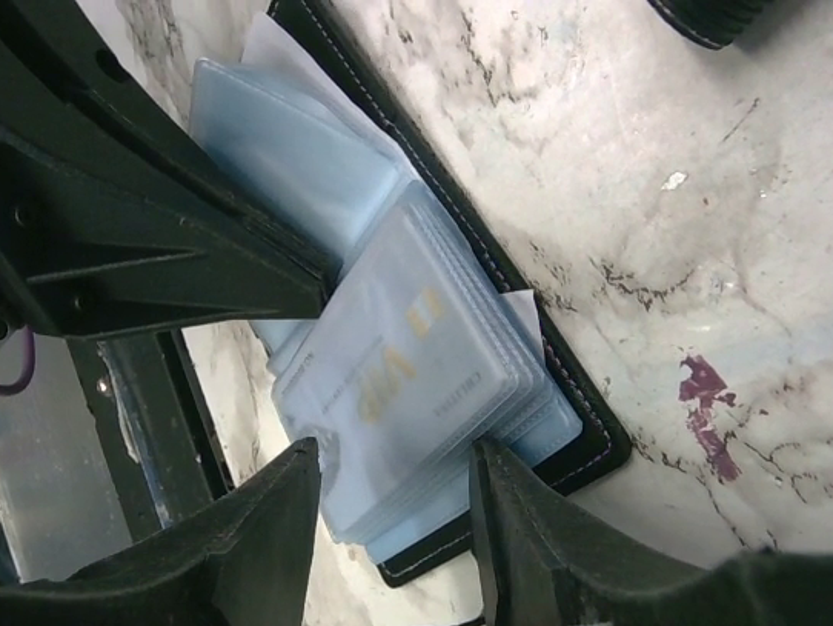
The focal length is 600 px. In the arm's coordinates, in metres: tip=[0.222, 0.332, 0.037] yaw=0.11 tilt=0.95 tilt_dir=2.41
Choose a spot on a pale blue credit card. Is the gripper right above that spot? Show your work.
Pale blue credit card: pixel (409, 362)
Spot straight below the gripper: (417, 445)
Offset right in the picture ≈ -0.002 m
Offset up in the picture ≈ 0.021 m
Picture right, in the arm's axes = (cos(yaw), sin(yaw)) = (cos(0.11), sin(0.11)) = (0.994, 0.110)
Picture up, in the arm's axes = (-sin(yaw), cos(yaw)) = (-0.110, 0.994)
Move = offset right · picture right + offset up · picture up = -0.002 · (0.994, 0.110) + 0.021 · (-0.110, 0.994) = (-0.004, 0.021) m
Target = tip + move = (0.222, 0.332) + (-0.004, 0.021) = (0.218, 0.353) m
Length of the move = √((-0.004)² + 0.021²) = 0.021 m
Lined up (within 0.02 m)? 0.021 ≥ 0.02, so no
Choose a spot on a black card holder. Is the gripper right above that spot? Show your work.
Black card holder: pixel (578, 446)
Spot straight below the gripper: (417, 445)
Offset right in the picture ≈ 0.038 m
Offset up in the picture ≈ 0.005 m
Picture right, in the arm's axes = (cos(yaw), sin(yaw)) = (cos(0.11), sin(0.11)) = (0.994, 0.110)
Picture up, in the arm's axes = (-sin(yaw), cos(yaw)) = (-0.110, 0.994)
Move = offset right · picture right + offset up · picture up = 0.038 · (0.994, 0.110) + 0.005 · (-0.110, 0.994) = (0.037, 0.009) m
Target = tip + move = (0.222, 0.332) + (0.037, 0.009) = (0.259, 0.341) m
Length of the move = √(0.037² + 0.009²) = 0.038 m
Lined up (within 0.02 m)? 0.038 ≥ 0.02, so no
